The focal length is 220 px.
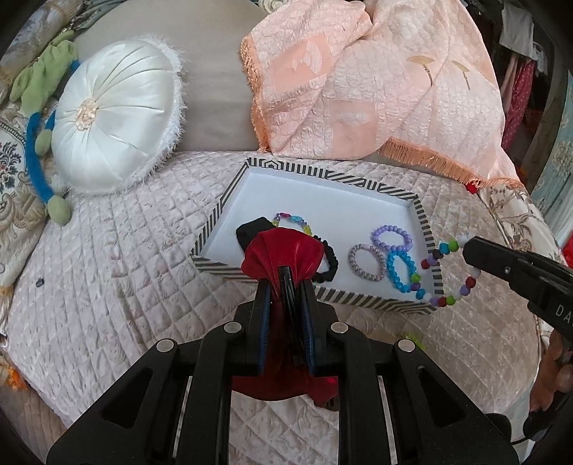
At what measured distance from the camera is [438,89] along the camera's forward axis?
0.339 meters

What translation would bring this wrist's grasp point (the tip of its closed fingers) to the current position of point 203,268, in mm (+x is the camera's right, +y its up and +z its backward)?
(-102, -9, -137)

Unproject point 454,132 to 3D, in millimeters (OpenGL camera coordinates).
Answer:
(438, 262, -394)

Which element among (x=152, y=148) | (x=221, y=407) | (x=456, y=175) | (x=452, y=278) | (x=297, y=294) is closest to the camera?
(x=221, y=407)

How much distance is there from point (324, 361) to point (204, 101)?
53.9 centimetres

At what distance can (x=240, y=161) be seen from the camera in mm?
457

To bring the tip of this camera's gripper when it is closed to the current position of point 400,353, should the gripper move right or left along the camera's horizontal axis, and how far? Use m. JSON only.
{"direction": "right", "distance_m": 0.041}

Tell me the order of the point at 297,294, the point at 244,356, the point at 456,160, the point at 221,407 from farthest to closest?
the point at 456,160 > the point at 297,294 > the point at 244,356 > the point at 221,407

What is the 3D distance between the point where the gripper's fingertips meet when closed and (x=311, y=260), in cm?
2.5

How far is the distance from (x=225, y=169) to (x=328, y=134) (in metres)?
0.237

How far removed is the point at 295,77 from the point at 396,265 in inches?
15.24

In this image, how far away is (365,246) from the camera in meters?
0.309

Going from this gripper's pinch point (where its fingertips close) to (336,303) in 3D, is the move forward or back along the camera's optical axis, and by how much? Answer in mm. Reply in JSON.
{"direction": "forward", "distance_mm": 126}

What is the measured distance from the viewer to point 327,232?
1.071 feet

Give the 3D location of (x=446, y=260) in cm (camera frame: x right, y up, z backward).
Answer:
(28.5, -4.6, -30.9)

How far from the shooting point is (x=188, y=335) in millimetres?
217

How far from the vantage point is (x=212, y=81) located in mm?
392

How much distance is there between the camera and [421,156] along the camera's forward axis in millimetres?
454

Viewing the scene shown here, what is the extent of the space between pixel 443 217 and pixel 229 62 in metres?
0.576

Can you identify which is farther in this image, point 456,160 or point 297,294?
point 456,160

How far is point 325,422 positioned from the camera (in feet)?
0.529

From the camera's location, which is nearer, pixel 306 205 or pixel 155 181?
pixel 306 205

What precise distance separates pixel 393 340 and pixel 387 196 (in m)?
0.263

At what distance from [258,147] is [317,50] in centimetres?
27.6

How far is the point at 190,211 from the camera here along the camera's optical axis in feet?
1.146

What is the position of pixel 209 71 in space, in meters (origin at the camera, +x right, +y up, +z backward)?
(-0.165, 0.367, -0.375)
